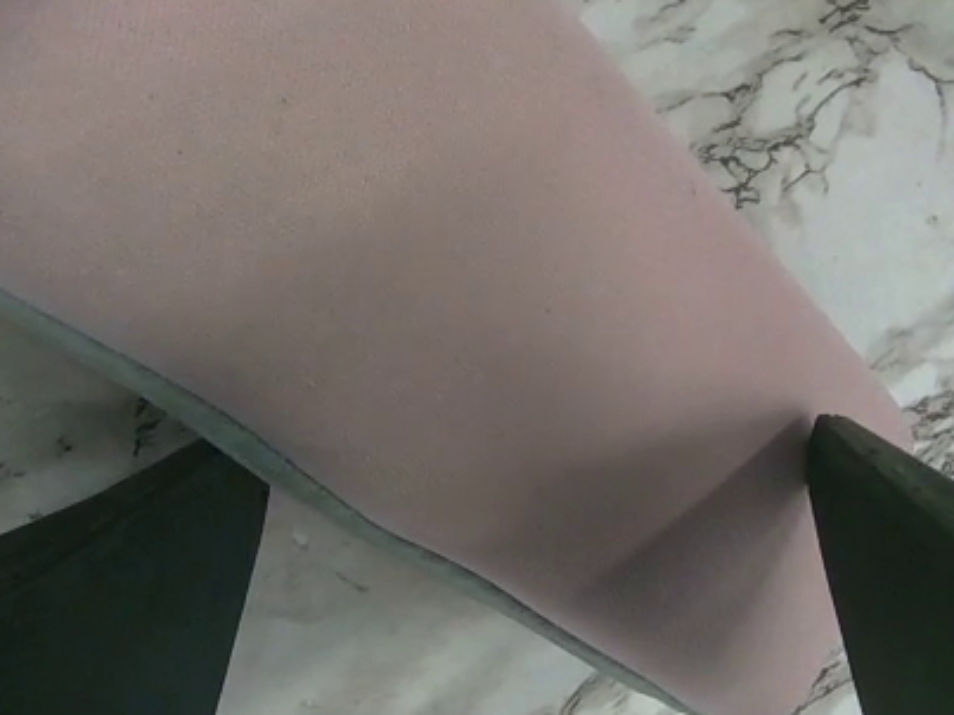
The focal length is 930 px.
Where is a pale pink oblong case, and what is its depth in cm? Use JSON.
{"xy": [218, 79], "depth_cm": 10.0}
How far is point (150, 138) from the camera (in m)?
0.10
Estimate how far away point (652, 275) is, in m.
0.13
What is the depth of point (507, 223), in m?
0.12
